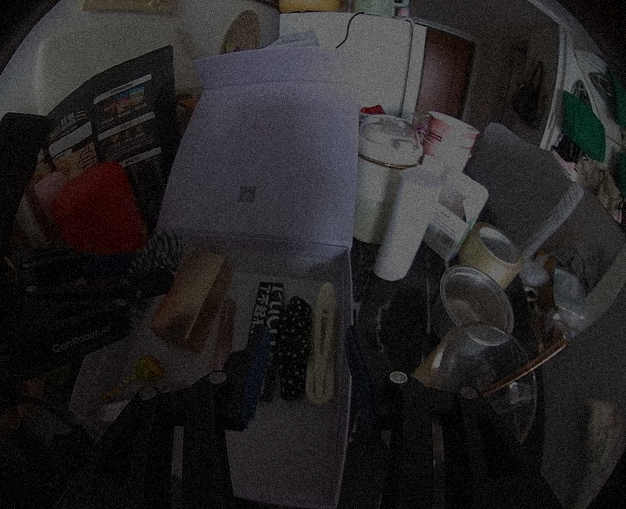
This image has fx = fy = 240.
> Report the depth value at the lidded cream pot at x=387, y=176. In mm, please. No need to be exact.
approximately 247 millimetres
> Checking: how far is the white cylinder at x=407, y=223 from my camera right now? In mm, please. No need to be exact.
approximately 228 millimetres
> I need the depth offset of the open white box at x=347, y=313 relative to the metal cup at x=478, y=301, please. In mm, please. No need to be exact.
approximately -44 millimetres
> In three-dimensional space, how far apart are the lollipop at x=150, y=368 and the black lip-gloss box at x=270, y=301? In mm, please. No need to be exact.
approximately 133 millimetres
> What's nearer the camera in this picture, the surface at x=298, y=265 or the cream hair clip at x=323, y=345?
the cream hair clip at x=323, y=345
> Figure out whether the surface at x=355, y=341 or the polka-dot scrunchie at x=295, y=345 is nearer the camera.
the surface at x=355, y=341
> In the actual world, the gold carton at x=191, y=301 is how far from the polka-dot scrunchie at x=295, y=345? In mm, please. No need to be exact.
approximately 102 millimetres
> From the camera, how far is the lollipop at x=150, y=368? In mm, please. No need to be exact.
approximately 160 millimetres
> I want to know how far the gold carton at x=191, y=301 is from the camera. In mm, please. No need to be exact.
approximately 198 millimetres
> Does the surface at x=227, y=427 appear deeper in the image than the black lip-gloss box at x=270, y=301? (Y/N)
N
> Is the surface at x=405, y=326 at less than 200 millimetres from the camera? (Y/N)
N
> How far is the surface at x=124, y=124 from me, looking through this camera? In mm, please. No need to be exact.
approximately 199 millimetres
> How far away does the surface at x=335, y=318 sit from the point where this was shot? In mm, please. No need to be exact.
approximately 223 millimetres
